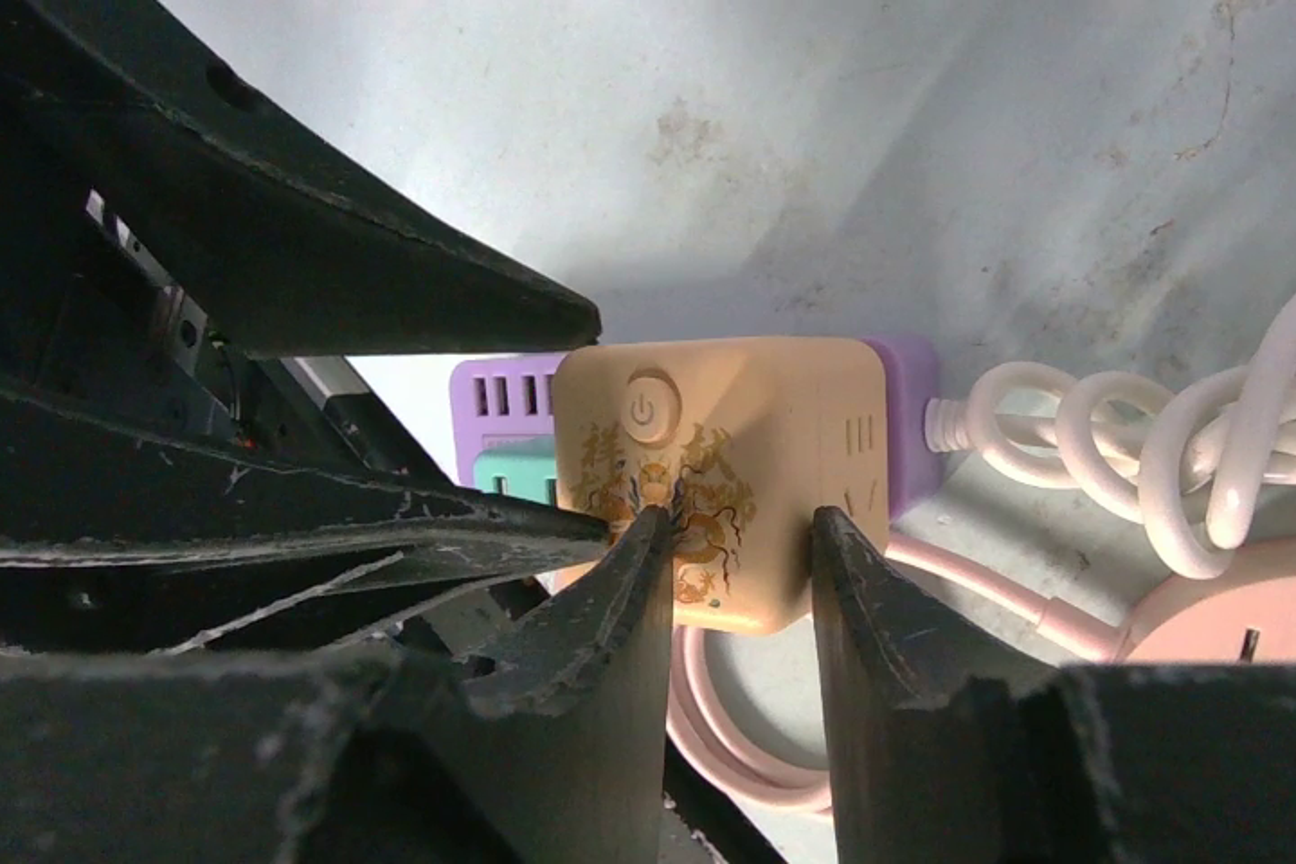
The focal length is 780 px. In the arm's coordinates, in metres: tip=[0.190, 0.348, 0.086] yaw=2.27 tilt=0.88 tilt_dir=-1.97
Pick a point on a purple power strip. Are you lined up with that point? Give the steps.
Purple power strip: pixel (501, 387)
Spot straight below the gripper: (744, 526)
Offset right in the picture: about -0.107 m
Offset up in the picture: about 0.022 m
Picture right, in the arm's axes = (cos(yaw), sin(yaw)) = (cos(2.27), sin(2.27)) = (-0.644, 0.765)
Picture up, in the arm's axes = (-sin(yaw), cos(yaw)) = (-0.765, -0.644)
Move = offset right * picture right + offset up * picture up = -0.107 * (-0.644, 0.765) + 0.022 * (-0.765, -0.644) = (0.052, -0.096) m
Goal = tip + move = (0.190, 0.348) + (0.052, -0.096) = (0.242, 0.252) m
Length of the move = sqrt(0.052^2 + (-0.096)^2) = 0.109 m
Lined up (within 0.02 m)? 0.109 >= 0.02, so no
